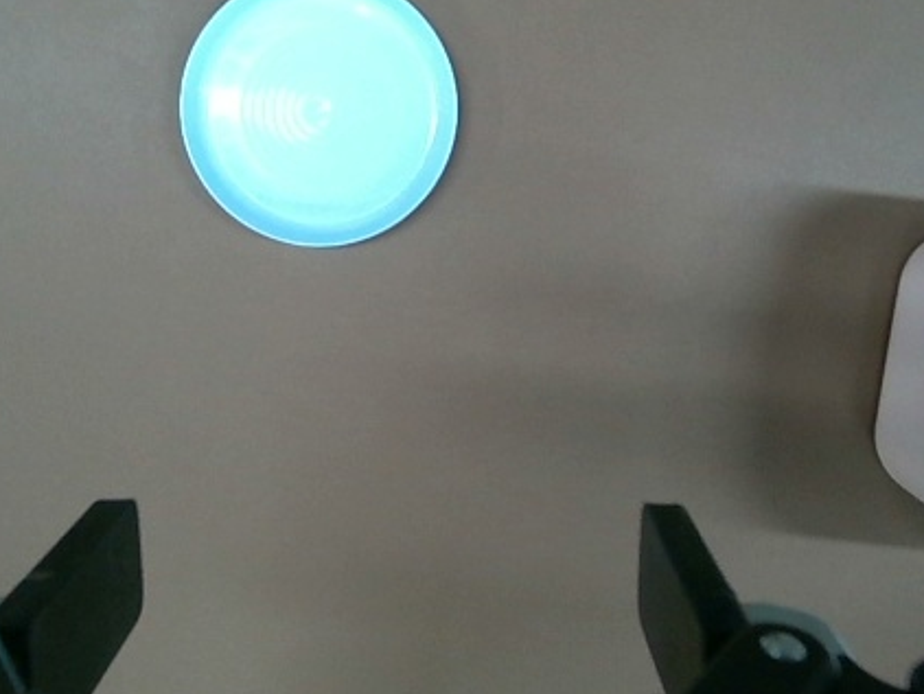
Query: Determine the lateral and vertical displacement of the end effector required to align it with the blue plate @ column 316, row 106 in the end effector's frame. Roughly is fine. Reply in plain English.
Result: The in-plane displacement from the gripper axis to the blue plate @ column 316, row 106 amounts to 77 mm left and 110 mm up.
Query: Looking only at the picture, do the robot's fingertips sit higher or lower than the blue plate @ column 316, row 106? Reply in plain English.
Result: In the picture, the robot's fingertips appear lower than the blue plate @ column 316, row 106.
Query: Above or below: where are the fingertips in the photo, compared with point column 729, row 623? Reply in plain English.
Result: In the photo, the fingertips are above point column 729, row 623.
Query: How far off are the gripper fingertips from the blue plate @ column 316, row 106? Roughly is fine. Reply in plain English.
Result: Straight-line range from the fingertips to the blue plate @ column 316, row 106: 448 mm.
